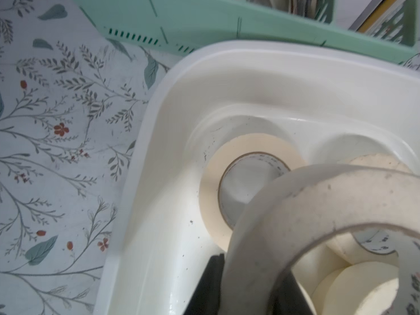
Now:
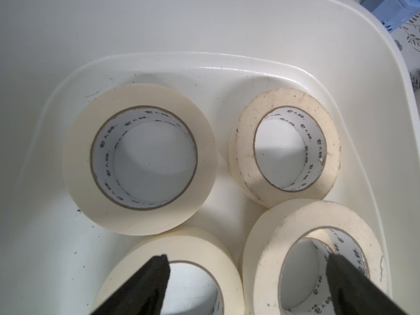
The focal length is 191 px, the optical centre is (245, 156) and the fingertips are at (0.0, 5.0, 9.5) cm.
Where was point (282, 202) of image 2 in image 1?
[366, 261]
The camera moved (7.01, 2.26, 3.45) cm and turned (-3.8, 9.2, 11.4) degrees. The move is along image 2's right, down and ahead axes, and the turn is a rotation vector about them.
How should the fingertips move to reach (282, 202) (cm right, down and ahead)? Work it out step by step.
In image 1: (366, 261)
Lens distortion: small
With the camera's turn undone = (366, 261) rotated by (3.8, -9.2, -11.4) degrees = (339, 217)
Disparity in x = 339 − 282 = 57 px
Pixels from centre = 339 − 245 = 94 px
Depth = (focal length × move right − pixels from centre × move ahead) / disparity = (191 × 7.01 − 94 × 3.45) / 57 = (1338.91 − 324.3) / 57 = 1014.61 / 57 = 17.8 cm
Right of the camera ≈ 3.5 cm
Down from the camera ≈ 4.0 cm
From the fingertips = (right, down, depth) − fingertips = (3.5, 4.0, 17.8) − (0.0, 5.0, 9.5) = (3.5, -1.0, 8.3) cm
If I closed now, would that point be between the fingertips? no
